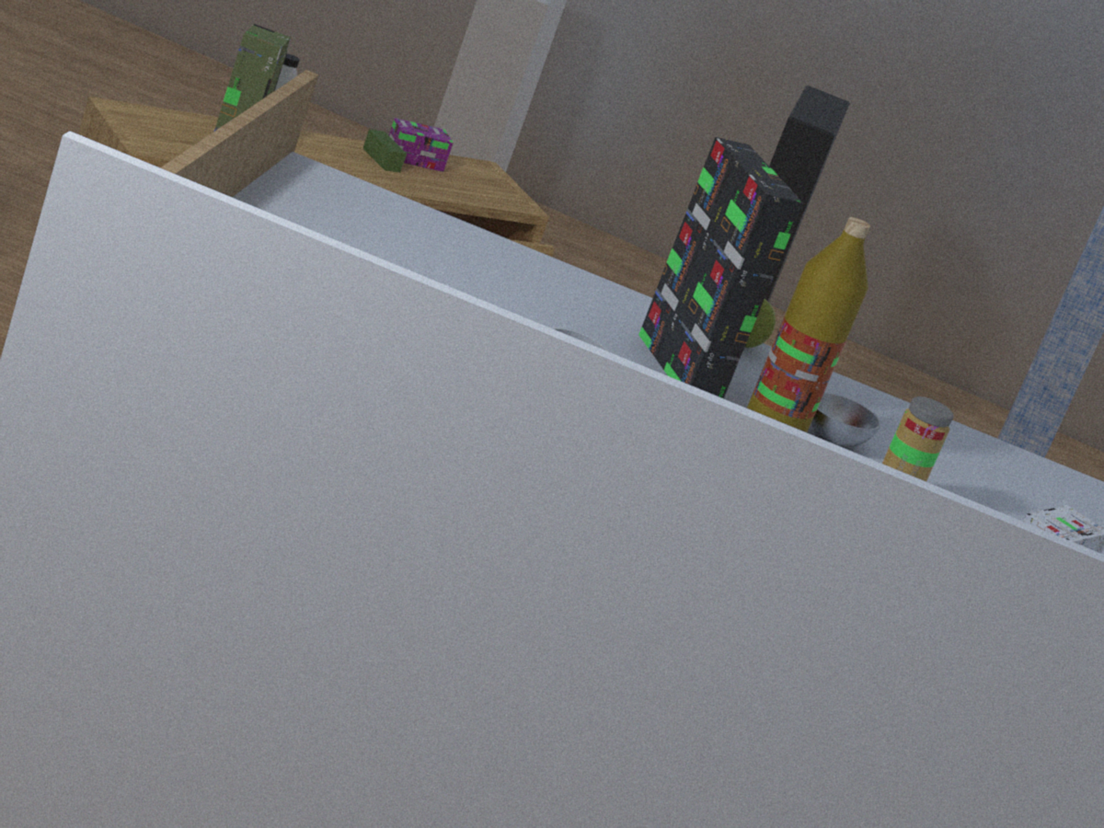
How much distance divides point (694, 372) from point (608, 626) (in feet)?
2.23

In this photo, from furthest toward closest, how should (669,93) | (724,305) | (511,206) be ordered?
(669,93), (511,206), (724,305)

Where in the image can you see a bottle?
[813, 330]

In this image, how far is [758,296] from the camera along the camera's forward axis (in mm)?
3311

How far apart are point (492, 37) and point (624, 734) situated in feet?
10.82

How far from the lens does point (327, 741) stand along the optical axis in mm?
2870

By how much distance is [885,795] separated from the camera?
2744 mm

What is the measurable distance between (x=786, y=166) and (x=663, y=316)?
1.53 meters

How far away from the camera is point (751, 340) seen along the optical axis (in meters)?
3.59

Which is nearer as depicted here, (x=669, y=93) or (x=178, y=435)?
(x=178, y=435)

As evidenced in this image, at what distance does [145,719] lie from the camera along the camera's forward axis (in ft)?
9.55

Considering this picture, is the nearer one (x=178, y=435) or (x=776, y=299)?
(x=178, y=435)

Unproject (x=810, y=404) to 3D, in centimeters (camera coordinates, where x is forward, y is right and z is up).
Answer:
(332.3, 34.3, 1.3)

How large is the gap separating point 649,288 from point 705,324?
121.49 inches

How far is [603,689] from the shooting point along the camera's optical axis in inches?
109.21

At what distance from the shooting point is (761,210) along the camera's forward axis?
3249mm

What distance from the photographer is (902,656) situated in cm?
268.6

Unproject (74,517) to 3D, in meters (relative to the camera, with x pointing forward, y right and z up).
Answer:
(2.843, -0.544, -0.118)

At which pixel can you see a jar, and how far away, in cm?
[919,438], 325.2 cm
